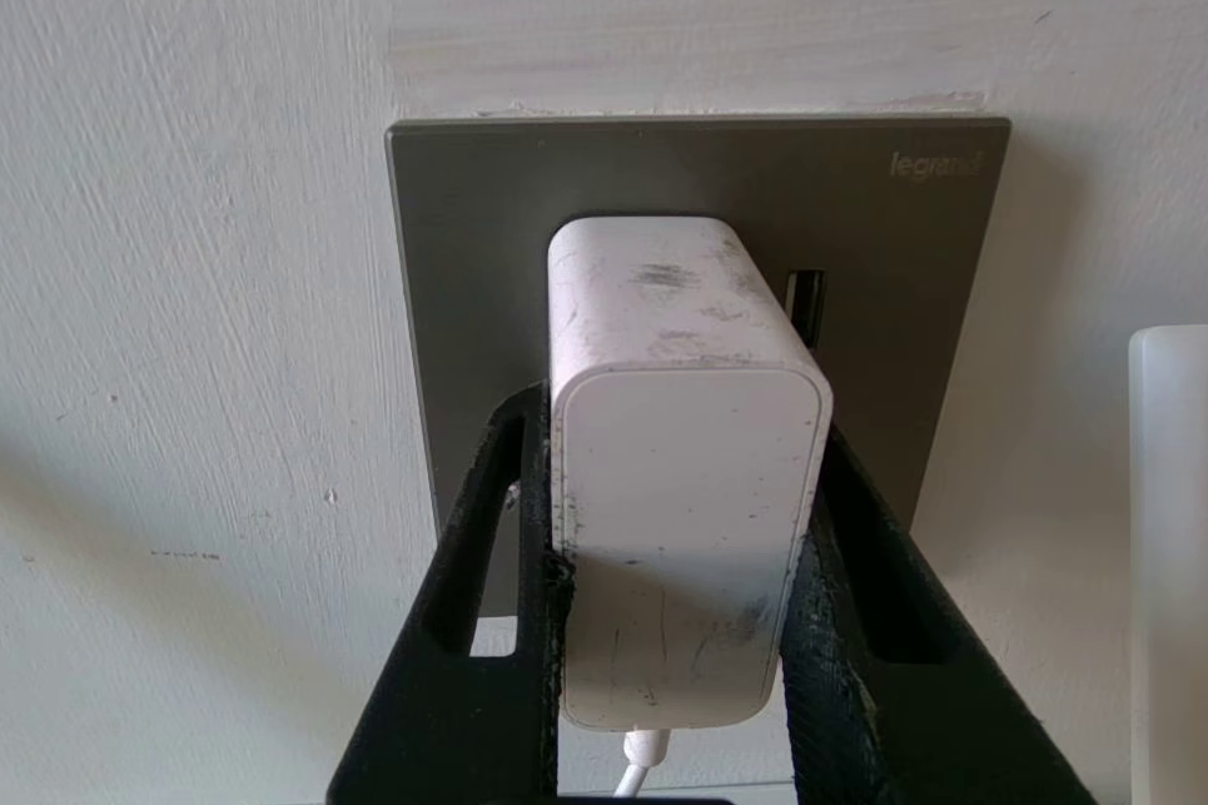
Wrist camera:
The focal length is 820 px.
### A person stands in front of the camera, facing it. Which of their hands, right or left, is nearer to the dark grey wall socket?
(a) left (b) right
(a) left

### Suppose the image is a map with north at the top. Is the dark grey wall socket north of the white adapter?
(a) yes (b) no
(a) yes

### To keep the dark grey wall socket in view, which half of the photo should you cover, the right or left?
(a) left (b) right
(a) left

